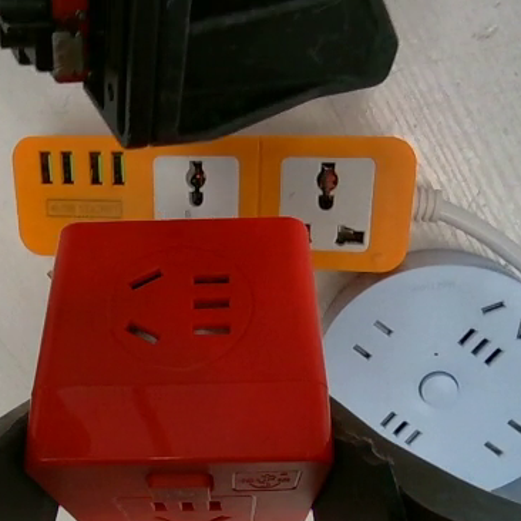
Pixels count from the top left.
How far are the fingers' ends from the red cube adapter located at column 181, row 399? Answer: 4.3cm.
